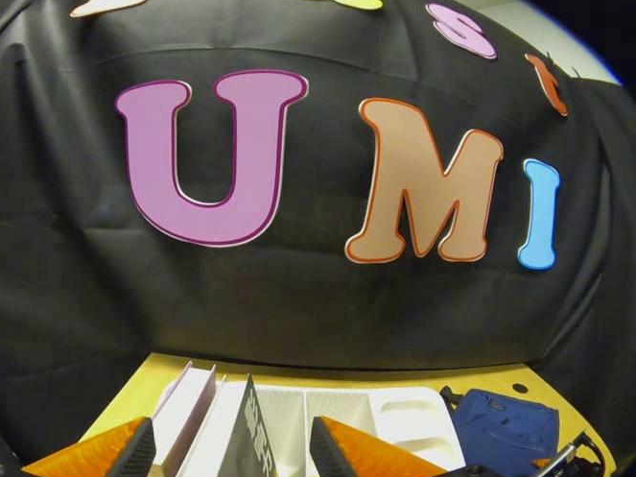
> Do you think the spot at pixel (336, 417) or the spot at pixel (139, 156) is closer to the camera?
A. the spot at pixel (139, 156) B. the spot at pixel (336, 417)
B
> which is nearer, the spot at pixel (337, 345) or the spot at pixel (392, 156)
A. the spot at pixel (337, 345) B. the spot at pixel (392, 156)
B
> Camera-to-spot at pixel (44, 106) range?
A. 20.4 inches B. 14.1 inches
B
